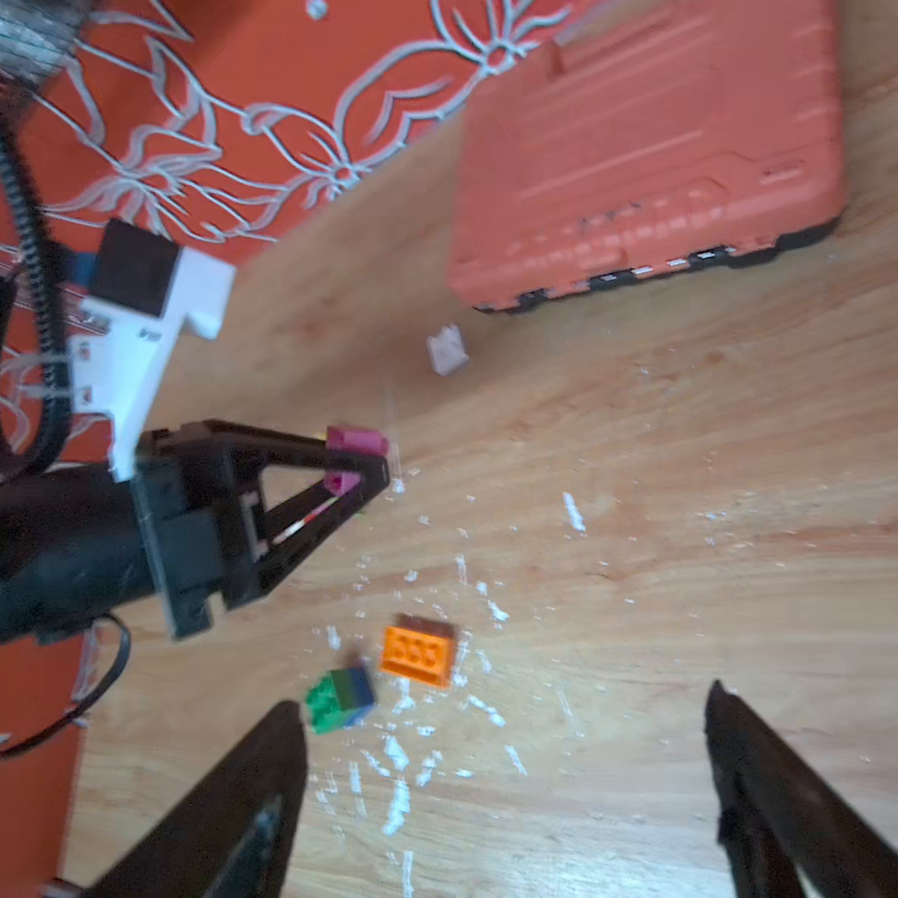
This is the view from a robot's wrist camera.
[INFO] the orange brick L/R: left
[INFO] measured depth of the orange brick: 392 mm
